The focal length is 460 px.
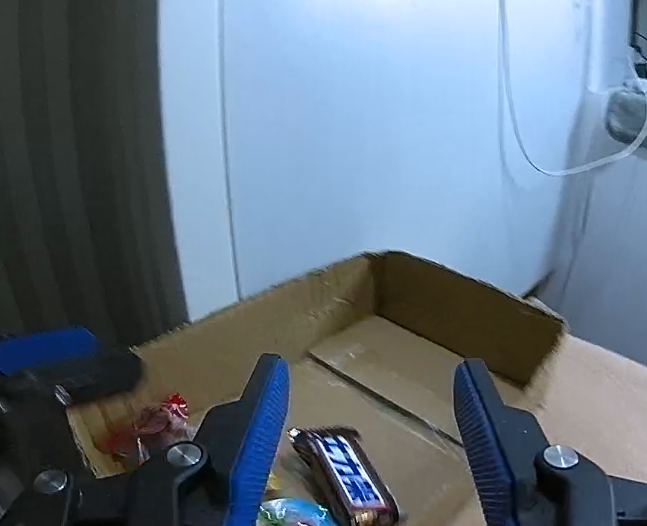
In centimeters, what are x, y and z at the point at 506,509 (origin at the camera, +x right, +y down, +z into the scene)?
(3.1, 4.3, 6.7)

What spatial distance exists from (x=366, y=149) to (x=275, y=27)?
12.2cm

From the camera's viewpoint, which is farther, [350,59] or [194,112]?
[350,59]

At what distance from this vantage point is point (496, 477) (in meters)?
0.075

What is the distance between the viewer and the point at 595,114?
600 mm

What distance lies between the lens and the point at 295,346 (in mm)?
324

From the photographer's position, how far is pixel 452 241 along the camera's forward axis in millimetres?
466

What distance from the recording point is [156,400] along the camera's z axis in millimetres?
254

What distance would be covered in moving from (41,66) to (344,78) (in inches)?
8.92

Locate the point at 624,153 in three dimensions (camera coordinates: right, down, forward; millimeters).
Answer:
(464, -171, 588)

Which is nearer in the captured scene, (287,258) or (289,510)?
(289,510)

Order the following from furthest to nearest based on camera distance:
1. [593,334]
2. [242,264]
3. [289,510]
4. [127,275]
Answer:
[593,334], [127,275], [242,264], [289,510]

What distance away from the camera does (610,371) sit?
296 millimetres

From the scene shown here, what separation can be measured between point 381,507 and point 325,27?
0.912 feet

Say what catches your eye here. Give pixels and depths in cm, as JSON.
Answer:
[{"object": "chocolate bar", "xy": [354, 481], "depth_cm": 20.5}, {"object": "box", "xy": [468, 294], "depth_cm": 31.0}]

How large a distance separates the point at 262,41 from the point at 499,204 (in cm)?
37.4

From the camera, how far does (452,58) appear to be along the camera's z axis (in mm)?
370

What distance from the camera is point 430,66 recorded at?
1.164 feet
